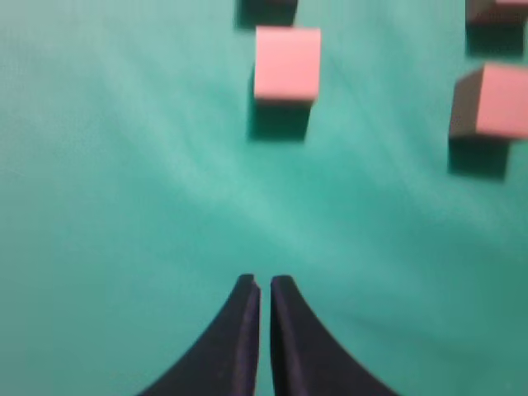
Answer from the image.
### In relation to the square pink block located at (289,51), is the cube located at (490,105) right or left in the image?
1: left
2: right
2

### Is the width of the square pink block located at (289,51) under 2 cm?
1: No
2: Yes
1

